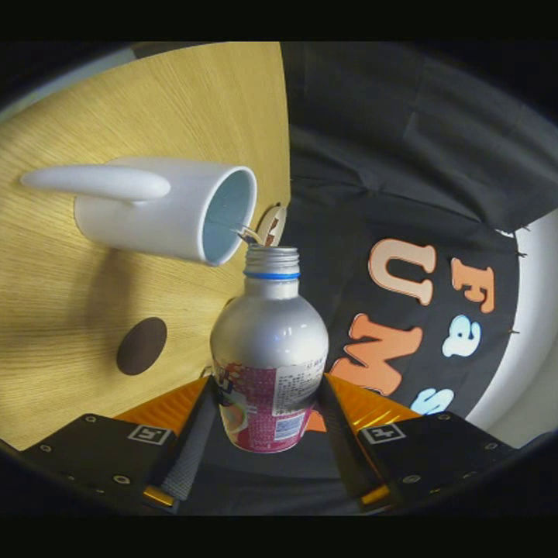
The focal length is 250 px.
Relative to the bottle at pixel (x=270, y=342), the white cup at pixel (x=163, y=206) is on the left in the image.
The white cup at pixel (x=163, y=206) is the target; the vertical direction the bottle at pixel (x=270, y=342) needs to travel in the image is up.
